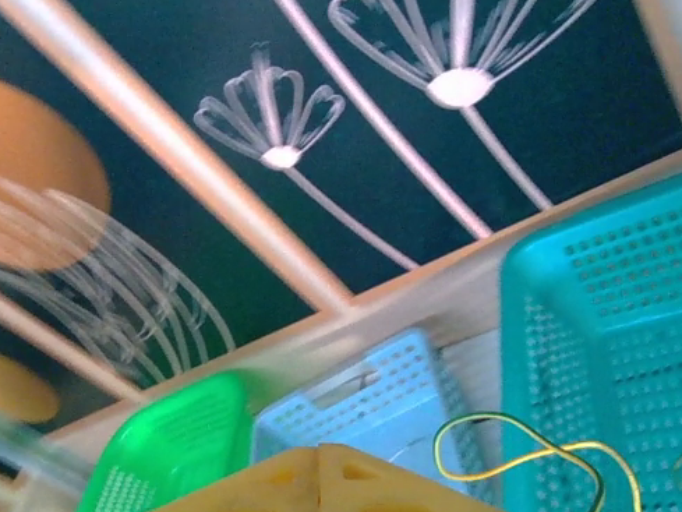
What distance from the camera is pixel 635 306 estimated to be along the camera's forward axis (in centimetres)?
46.6

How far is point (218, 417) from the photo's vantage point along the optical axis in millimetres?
674

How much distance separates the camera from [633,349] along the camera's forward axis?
0.46 meters

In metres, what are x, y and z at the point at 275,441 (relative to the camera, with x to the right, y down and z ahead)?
(-0.069, 0.195, 0.569)

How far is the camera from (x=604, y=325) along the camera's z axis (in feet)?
1.57

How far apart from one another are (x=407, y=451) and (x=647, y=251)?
10.67 inches

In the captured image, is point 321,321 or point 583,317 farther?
point 321,321

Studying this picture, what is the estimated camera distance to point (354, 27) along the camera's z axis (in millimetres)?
382

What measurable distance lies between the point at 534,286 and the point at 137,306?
0.41 meters

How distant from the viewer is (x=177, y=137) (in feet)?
1.48

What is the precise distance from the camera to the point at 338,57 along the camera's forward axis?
0.40 m

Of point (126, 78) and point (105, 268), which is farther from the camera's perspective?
point (105, 268)

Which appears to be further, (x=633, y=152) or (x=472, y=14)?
(x=633, y=152)

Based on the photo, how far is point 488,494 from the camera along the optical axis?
0.43 m

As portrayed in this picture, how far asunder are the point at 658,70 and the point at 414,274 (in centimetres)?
24.8

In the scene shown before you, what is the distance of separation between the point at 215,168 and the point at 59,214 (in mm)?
177

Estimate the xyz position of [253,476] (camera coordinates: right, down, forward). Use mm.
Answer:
(-13, 32, 77)

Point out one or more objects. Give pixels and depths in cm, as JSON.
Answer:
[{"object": "teal basket", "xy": [640, 352], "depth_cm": 45.2}]
